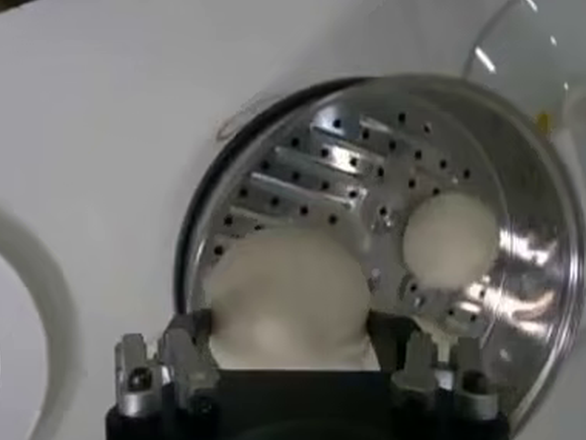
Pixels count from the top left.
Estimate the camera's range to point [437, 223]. around 39.2 cm
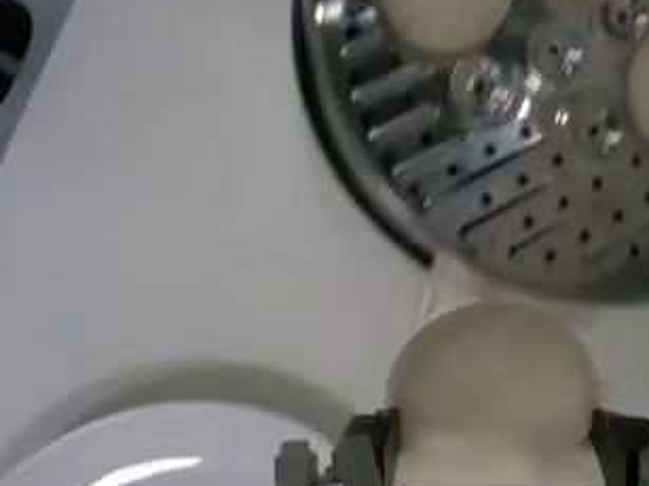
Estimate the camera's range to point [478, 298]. around 32.3 cm
